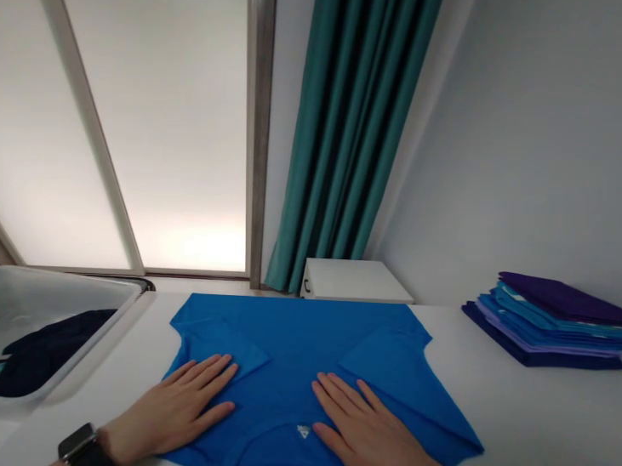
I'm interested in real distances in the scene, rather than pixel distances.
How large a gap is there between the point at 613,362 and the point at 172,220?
181.6 centimetres

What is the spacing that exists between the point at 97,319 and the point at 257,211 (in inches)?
41.30

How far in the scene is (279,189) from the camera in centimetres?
132.7

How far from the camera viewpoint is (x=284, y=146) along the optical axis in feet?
3.963

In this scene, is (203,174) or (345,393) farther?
(203,174)

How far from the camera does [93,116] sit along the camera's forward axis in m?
1.231

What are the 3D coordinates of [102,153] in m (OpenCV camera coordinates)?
(-1.109, -0.560, 1.341)

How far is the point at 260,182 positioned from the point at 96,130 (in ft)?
2.876

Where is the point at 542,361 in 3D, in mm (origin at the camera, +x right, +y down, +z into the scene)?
(404, 304, 506)

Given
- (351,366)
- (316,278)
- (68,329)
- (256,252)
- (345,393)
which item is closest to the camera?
(345,393)

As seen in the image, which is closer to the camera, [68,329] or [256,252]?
[68,329]

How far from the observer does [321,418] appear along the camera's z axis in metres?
0.330

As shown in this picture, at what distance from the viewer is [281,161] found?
4.134ft

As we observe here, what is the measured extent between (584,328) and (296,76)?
1.246 meters

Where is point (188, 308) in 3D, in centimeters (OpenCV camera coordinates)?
(-26.3, 21.5, 52.5)

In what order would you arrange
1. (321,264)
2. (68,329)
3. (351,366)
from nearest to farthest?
1. (351,366)
2. (68,329)
3. (321,264)

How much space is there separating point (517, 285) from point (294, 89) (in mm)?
1116

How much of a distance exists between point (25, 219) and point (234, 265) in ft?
4.669

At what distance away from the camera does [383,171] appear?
1.271 meters

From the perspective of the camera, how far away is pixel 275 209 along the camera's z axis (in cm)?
138.3

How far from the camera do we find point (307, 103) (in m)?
1.090

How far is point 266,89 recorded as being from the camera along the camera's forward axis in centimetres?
117.4

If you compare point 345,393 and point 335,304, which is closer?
point 345,393
